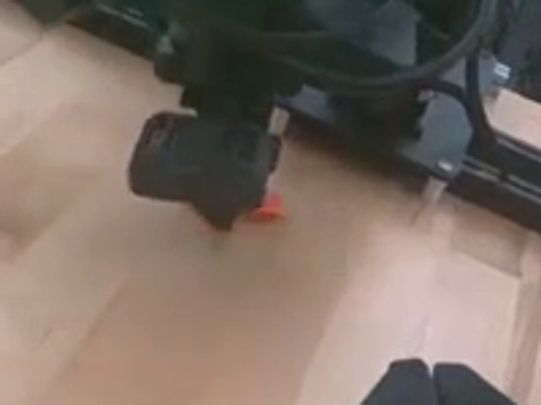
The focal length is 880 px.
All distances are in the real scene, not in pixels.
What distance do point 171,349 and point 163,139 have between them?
0.09m

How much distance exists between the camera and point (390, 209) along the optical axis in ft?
1.73

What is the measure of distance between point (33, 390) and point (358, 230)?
0.701ft

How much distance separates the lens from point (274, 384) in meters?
0.39

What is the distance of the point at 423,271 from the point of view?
486 mm

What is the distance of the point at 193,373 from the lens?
1.254 ft

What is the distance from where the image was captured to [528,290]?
1.640 ft

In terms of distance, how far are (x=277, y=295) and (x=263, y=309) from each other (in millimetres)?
14

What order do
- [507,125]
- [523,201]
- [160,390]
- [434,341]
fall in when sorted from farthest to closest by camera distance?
[507,125], [523,201], [434,341], [160,390]

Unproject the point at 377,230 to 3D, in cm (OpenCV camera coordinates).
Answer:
(6.2, 1.7, 50.5)

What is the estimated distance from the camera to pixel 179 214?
0.47 m

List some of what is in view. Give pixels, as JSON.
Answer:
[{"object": "eraser", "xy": [269, 206]}]

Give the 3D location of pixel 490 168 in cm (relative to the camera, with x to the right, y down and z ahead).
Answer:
(14.5, -2.2, 57.1)

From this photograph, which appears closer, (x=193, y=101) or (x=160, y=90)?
(x=193, y=101)

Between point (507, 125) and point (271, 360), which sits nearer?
point (271, 360)

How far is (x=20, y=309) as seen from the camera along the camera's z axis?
1.266 feet

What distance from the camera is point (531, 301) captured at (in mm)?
492

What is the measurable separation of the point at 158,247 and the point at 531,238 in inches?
9.53
